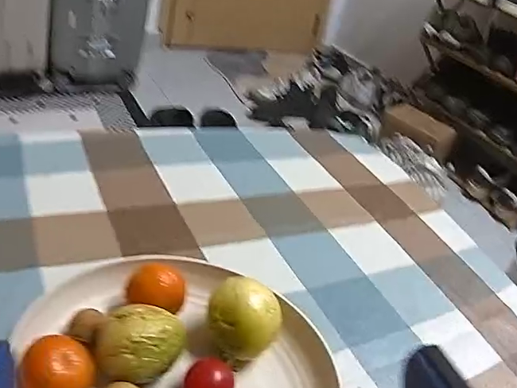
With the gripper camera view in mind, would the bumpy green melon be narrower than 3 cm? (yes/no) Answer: No.
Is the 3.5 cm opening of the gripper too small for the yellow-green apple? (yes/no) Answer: Yes.
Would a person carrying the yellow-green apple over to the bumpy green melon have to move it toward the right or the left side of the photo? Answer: Left.
